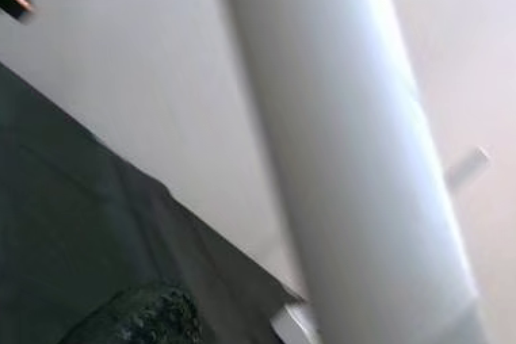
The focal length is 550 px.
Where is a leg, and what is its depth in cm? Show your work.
Pixel: (364, 267)
Opposite edges: (302, 275), (459, 232)
Size in pixels = √((459 - 302)² + (275 - 232)²) = 163 px
Real size ≈ 2.9 cm
Distance from the camera = focal length · real size / size in pixels = 550 · 2.9 / 163 = 9.8 cm
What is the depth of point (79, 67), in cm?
76.6
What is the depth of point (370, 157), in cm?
9.3
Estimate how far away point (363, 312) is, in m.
0.091
